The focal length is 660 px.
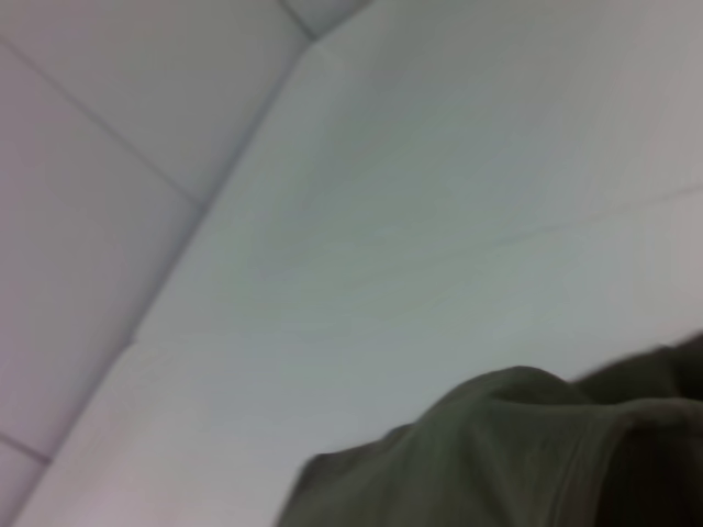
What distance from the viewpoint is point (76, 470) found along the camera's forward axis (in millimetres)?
698

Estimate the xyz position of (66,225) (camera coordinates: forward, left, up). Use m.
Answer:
(0.841, 0.365, 0.051)

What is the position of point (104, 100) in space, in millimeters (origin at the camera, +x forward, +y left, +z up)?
(894, 337, 222)

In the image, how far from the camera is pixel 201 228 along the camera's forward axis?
92.7 centimetres

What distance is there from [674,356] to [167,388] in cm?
50.9

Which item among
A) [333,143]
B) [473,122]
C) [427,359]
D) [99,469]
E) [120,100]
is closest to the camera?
[427,359]

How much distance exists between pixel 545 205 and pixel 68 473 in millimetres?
571

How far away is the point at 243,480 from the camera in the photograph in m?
0.464

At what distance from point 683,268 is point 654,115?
128mm

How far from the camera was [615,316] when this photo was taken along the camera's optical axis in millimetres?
327

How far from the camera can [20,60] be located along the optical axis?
821 mm

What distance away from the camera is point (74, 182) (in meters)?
0.854

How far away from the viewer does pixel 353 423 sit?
16.43 inches

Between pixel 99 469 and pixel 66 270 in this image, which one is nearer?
pixel 99 469

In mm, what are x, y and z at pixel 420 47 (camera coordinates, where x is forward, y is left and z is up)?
(766, -71, 251)

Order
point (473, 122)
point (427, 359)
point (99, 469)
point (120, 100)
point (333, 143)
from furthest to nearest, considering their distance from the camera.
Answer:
point (120, 100)
point (333, 143)
point (99, 469)
point (473, 122)
point (427, 359)

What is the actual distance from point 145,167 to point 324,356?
54.9 cm

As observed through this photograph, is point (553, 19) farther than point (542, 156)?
Yes

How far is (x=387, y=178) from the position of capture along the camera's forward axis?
1.993ft

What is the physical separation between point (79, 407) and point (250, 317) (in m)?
0.328

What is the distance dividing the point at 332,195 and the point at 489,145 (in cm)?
20.4

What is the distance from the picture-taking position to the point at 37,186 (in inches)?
32.36
